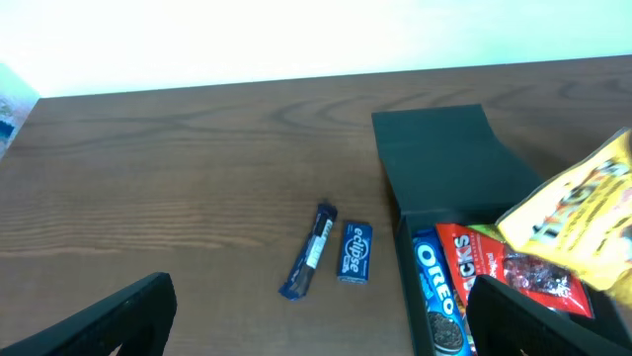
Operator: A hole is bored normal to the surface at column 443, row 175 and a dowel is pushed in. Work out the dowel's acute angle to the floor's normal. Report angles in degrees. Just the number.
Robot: 26
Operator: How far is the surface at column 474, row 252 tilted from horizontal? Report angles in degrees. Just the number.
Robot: 16
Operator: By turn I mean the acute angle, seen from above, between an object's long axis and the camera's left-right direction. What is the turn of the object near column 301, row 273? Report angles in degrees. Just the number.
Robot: 66
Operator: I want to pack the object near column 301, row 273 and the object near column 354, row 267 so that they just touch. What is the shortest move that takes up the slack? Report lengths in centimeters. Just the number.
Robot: 1.7
